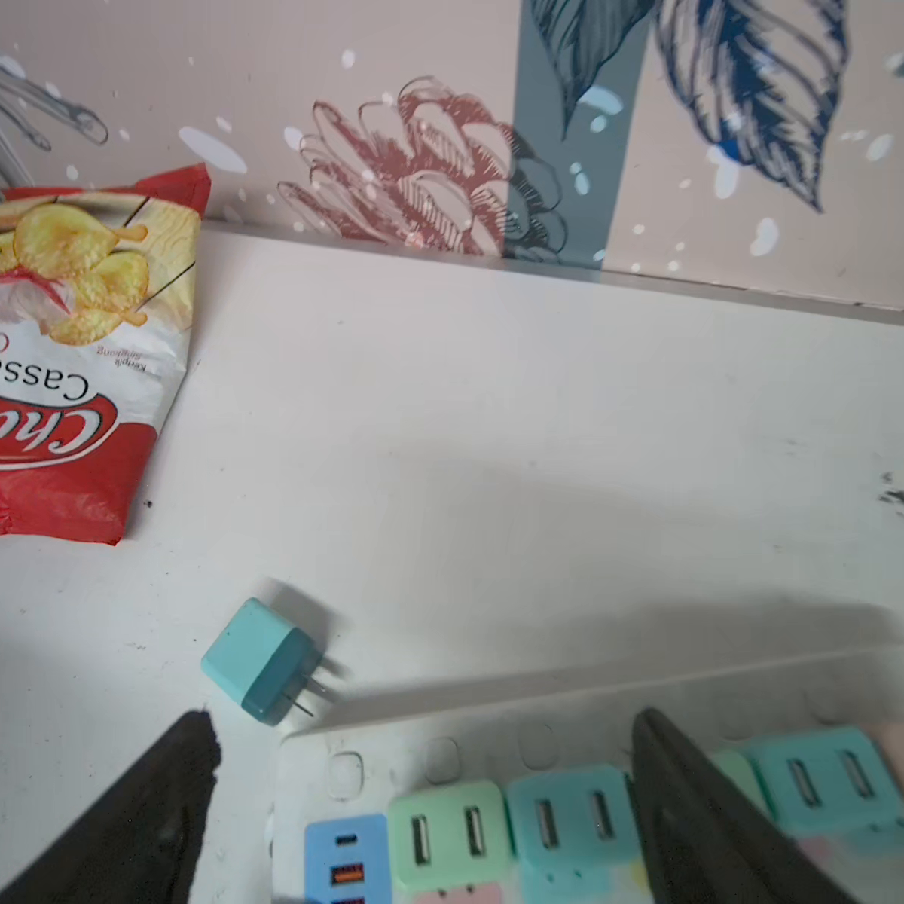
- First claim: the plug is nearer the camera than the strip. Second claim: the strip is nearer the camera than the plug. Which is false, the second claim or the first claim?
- the first claim
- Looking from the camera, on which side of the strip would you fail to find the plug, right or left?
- right
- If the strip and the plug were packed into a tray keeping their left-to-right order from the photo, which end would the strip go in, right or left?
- right
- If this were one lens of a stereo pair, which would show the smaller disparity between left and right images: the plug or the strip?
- the plug
